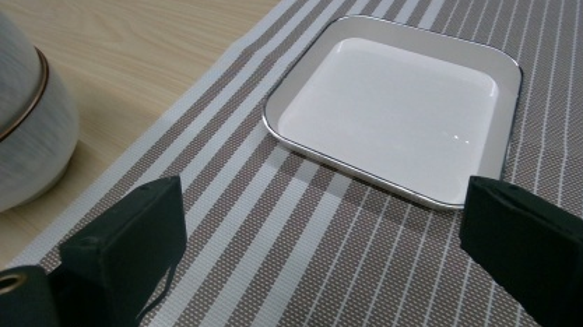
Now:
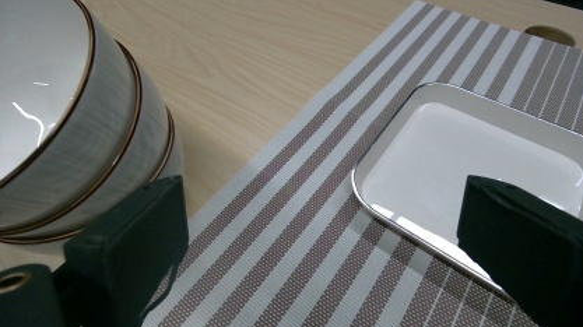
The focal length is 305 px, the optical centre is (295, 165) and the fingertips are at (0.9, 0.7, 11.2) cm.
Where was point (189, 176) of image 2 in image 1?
[98, 138]
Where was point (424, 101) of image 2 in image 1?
[342, 37]
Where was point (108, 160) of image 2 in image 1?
out of view
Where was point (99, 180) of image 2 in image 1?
out of view
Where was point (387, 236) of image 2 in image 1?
[306, 166]
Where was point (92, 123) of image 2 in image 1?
out of view
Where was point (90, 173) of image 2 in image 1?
out of view
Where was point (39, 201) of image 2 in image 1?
out of view
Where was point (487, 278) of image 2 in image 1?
[410, 190]
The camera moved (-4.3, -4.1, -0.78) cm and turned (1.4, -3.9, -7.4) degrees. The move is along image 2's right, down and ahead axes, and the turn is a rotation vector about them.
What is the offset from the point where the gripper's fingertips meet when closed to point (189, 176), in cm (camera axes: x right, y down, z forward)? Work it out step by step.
Same point in image 1: (98, 138)
Lens distortion: small
Corrected for the turn = (98, 138) rotated by (-1.4, 3.9, 7.4) degrees = (131, 124)
Parallax in x = 131 - 189 = -58 px
Pixels from centre = 131 - 295 = -164 px
Depth = (focal length * move right - pixels from centre * move ahead) / parallax = (305 * (-4.3) - (-164) * (-0.78)) / (-58) = (-1311.5 - 127.92) / (-58) = -1439.42 / (-58) = 24.8 cm
Right of the camera = (x - centre x) * depth / focal length = (189 - 295) * 24.8 / 305 = -8.6 cm
Down from the camera = (y - centre y) * depth / focal length = (176 - 165) * 24.8 / 305 = 0.9 cm
Offset = (right, down, depth) - fingertips = (-8.6, 0.9, 24.8) - (0.9, 0.7, 11.2) = (-9.5, 0.2, 13.6) cm
Between the fingers? no
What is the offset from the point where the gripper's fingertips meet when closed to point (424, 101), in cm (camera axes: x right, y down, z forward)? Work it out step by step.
Same point in image 1: (342, 37)
Lens distortion: small
Corrected for the turn = (342, 37) rotated by (-1.4, 3.9, 7.4) degrees = (379, 52)
Parallax in y = 52 - 101 = -49 px
Pixels from centre = 52 - 165 = -113 px
Depth = (focal length * move down - pixels from centre * move ahead) / parallax = (305 * (-4.1) - (-113) * (-0.78)) / (-49) = (-1250.5 - 88.14) / (-49) = -1338.64 / (-49) = 27.3 cm
Right of the camera = (x - centre x) * depth / focal length = (424 - 295) * 27.3 / 305 = 11.5 cm
Down from the camera = (y - centre y) * depth / focal length = (101 - 165) * 27.3 / 305 = -5.7 cm
Offset = (right, down, depth) - fingertips = (11.5, -5.7, 27.3) - (0.9, 0.7, 11.2) = (10.6, -6.4, 16.1) cm
Between the fingers? no
